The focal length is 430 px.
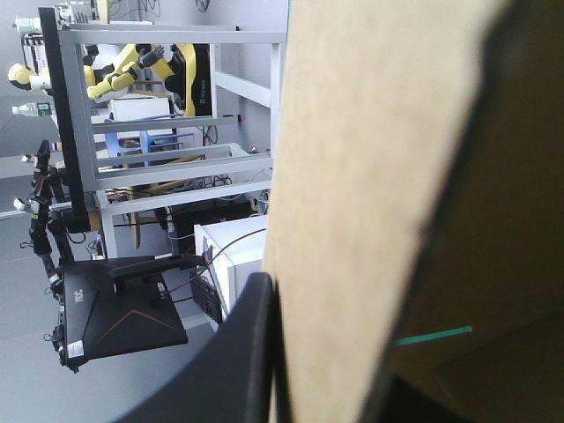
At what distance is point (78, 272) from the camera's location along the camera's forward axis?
1.682m

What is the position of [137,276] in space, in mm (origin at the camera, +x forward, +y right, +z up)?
(1618, -521, -322)

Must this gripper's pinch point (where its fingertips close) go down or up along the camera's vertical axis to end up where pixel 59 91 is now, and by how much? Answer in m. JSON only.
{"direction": "up", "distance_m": 0.368}

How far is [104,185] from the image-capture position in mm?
1779

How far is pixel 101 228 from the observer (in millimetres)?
1844

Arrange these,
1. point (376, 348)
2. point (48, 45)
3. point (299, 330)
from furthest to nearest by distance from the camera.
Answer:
point (48, 45) > point (299, 330) > point (376, 348)

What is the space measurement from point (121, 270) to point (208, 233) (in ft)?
1.121

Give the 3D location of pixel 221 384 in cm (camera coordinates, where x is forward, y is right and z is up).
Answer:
(6.8, -0.9, -3.0)

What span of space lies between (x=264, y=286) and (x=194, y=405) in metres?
0.045

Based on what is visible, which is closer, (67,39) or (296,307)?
(296,307)

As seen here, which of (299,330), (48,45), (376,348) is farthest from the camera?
(48,45)

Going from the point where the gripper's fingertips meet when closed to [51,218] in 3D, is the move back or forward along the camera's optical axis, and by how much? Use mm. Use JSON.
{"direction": "forward", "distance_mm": 1670}

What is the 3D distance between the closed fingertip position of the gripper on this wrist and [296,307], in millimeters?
33

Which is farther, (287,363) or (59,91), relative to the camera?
(59,91)

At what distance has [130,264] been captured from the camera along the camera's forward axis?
66.28 inches

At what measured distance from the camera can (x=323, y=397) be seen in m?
0.064

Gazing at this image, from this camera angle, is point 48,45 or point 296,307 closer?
point 296,307

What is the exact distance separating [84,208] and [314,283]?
6.019 feet

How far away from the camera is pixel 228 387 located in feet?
0.220

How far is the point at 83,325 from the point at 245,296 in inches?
59.98

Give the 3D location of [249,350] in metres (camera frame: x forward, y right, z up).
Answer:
(0.079, -0.005, -0.029)

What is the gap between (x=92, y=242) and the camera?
1981 millimetres

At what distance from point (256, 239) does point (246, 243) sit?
0.054 meters

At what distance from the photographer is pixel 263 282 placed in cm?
10.8

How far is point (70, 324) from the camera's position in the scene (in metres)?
1.427

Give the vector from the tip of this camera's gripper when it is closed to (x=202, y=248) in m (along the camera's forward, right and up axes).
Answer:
(1.615, -0.303, -0.207)

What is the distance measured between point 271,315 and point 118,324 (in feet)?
4.922
